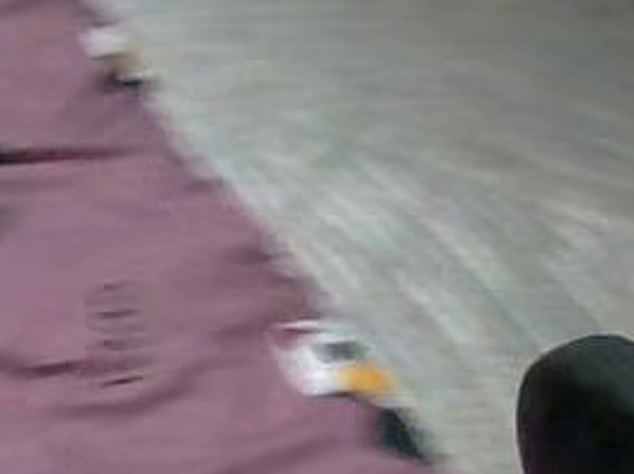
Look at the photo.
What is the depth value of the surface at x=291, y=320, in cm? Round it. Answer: 68 centimeters.
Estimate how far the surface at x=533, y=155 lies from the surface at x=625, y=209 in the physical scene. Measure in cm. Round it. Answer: 11 centimeters.
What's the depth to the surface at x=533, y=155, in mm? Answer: 1064 millimeters.
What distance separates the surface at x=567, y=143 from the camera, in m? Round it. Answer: 1.11 meters.
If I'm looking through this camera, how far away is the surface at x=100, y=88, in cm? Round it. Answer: 88 centimeters.
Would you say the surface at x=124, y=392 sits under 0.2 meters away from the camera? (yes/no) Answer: No.
